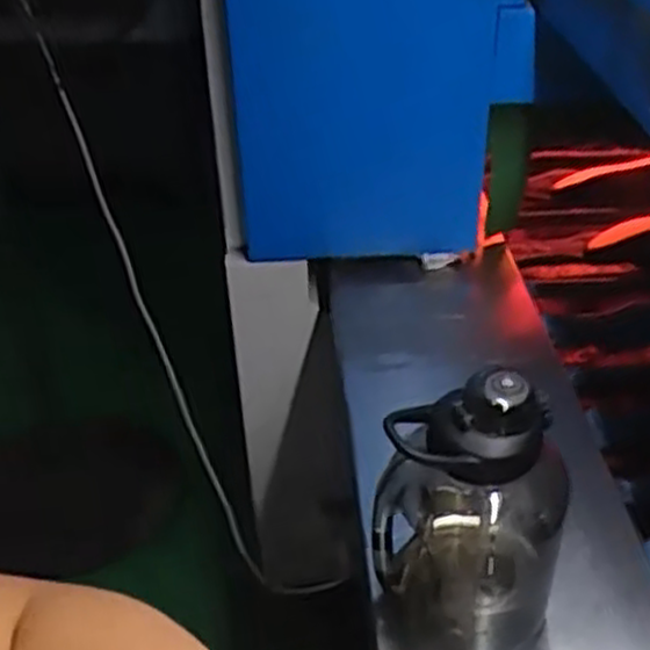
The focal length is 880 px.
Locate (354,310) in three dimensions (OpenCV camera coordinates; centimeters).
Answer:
(3.9, -1.8, 111.7)

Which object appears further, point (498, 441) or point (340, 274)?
point (340, 274)

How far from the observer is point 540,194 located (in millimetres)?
1409

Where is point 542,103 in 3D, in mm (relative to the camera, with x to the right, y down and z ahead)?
(246, -250, 985)

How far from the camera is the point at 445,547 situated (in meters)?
0.73

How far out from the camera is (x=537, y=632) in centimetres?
64.6

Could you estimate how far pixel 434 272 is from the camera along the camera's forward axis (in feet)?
3.66

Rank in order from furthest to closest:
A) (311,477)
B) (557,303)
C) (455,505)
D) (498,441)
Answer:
(311,477), (557,303), (455,505), (498,441)

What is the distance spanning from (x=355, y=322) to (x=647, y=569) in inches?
19.59

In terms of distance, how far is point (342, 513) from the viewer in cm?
134.2

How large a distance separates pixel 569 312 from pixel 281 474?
1.686 feet

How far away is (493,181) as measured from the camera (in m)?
1.12

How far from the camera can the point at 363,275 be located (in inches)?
43.63

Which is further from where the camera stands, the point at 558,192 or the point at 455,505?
the point at 558,192

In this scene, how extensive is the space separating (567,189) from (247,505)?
743 mm

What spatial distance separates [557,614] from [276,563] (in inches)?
33.23

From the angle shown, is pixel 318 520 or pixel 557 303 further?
pixel 318 520

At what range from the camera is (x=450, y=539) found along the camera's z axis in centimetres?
73.2

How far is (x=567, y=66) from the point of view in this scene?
35.41 inches

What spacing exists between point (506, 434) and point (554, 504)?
0.271ft

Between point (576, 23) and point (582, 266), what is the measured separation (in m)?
0.54

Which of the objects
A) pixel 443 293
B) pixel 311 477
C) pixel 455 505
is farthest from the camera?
pixel 311 477

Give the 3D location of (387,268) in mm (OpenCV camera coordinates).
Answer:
(79, -71, 1113)
